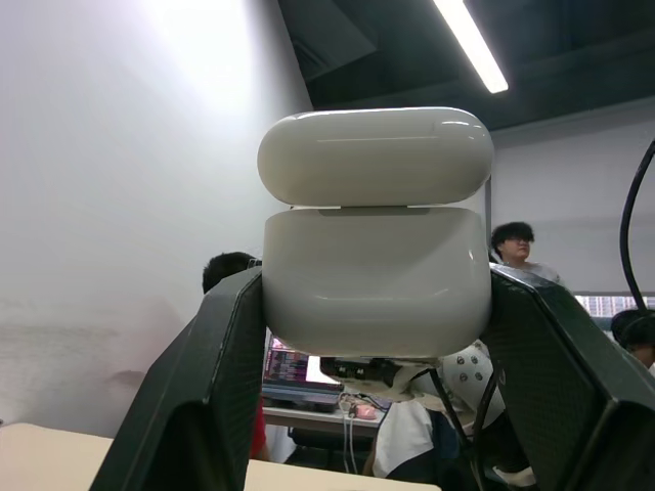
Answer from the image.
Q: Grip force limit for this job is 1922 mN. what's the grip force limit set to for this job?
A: The grip force limit is 1922 mN.
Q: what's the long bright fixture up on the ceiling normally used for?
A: It's used to light the room.
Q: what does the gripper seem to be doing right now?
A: It seems to be holding a closed white earbud-style case between its two dark fingers.
Q: What's the camera's distance to the case at (376, 262)?
A: The case at (376, 262) sits about 91 millimeters away.
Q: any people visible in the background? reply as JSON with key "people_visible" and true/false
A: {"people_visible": true}
Q: In this picture, how far from the camera is pixel (501, 393)?
A: It's about 84 millimeters away.
